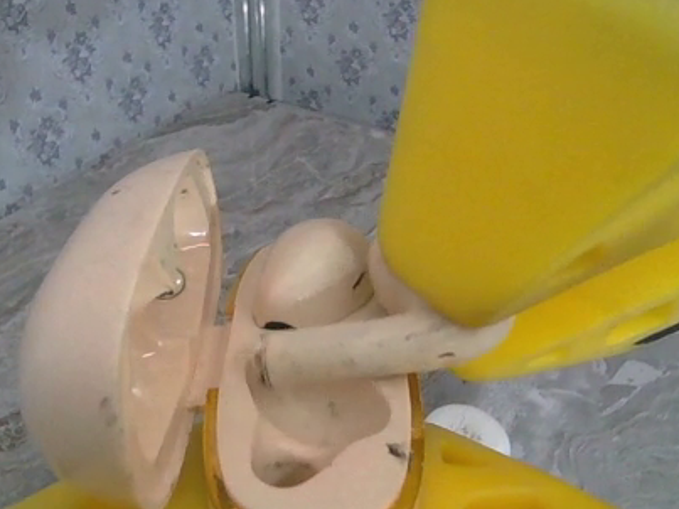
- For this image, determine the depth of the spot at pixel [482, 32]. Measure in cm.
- Measured from the camera, the spot at pixel [482, 32] is 5.8 centimeters away.
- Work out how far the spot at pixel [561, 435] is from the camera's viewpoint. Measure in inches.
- Relative to the camera, the spot at pixel [561, 435] sits at a depth of 15.6 inches.
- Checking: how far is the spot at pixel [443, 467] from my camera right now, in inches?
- The spot at pixel [443, 467] appears at a camera distance of 3.0 inches.
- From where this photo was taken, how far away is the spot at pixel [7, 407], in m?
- Along the camera's viewing axis, the spot at pixel [7, 407] is 0.394 meters out.
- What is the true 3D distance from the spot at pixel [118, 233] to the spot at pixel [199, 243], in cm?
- Taking depth into account, the spot at pixel [118, 233] and the spot at pixel [199, 243] are 2.6 centimeters apart.
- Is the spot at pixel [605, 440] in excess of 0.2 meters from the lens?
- yes
